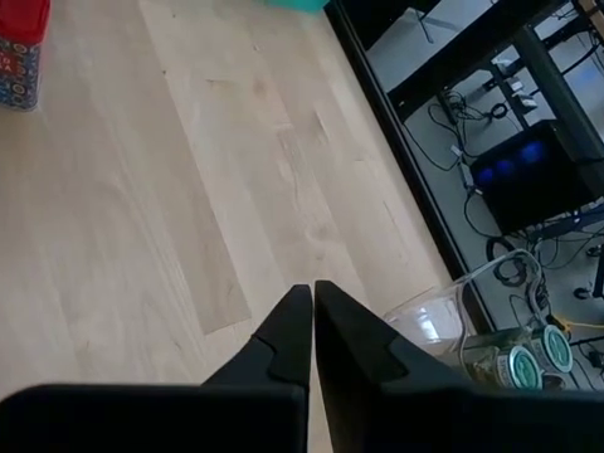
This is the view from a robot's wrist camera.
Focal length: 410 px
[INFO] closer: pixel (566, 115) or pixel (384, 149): Pixel (384, 149).
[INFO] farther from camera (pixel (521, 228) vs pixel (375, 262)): Pixel (521, 228).
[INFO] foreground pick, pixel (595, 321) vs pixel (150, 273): Pixel (150, 273).
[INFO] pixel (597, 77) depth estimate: 9 ft.
